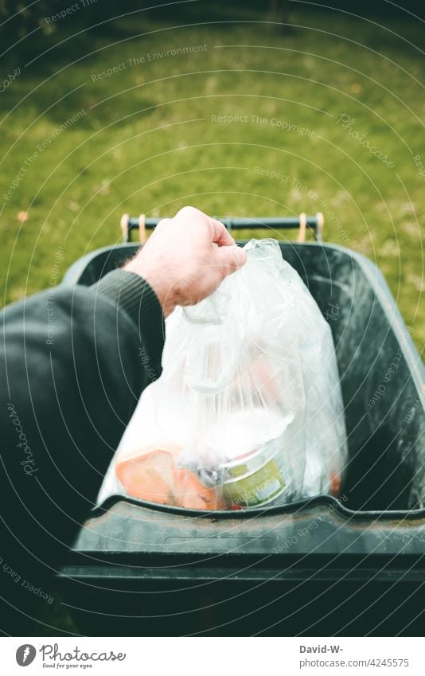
more distant of the ribbed cuff / the orange food waste at (165, 482)	The orange food waste
the green can label distance from viewpoint	85.6 cm
point (180, 286) camera depth	78.4 cm
point (193, 275) distance to camera	79.4 cm
camera range to point (231, 470)	86.1 cm
